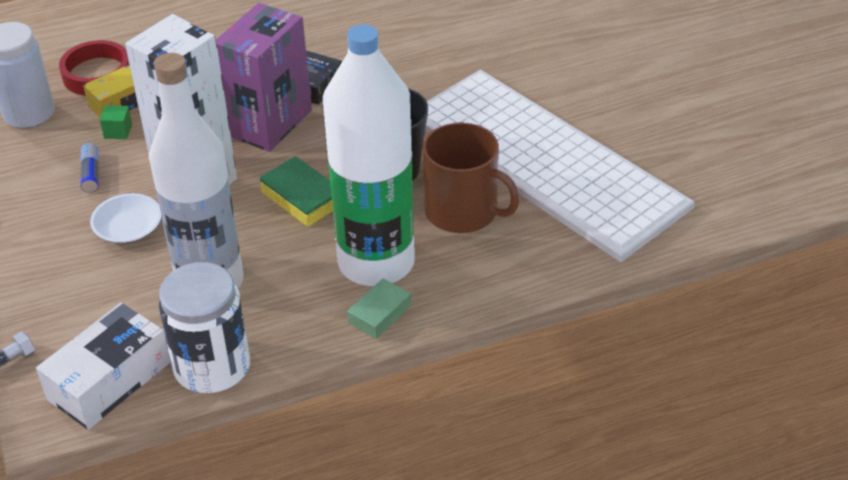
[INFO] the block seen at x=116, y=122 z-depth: 1.65 metres
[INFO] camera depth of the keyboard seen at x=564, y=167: 1.59 metres
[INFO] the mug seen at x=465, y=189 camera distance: 1.49 metres
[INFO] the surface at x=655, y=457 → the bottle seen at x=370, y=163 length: 1.17 metres
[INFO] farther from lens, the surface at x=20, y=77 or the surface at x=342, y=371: the surface at x=20, y=77
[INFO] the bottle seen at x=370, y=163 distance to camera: 1.35 metres
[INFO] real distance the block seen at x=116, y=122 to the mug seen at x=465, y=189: 0.47 metres
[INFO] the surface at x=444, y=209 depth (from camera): 1.52 metres
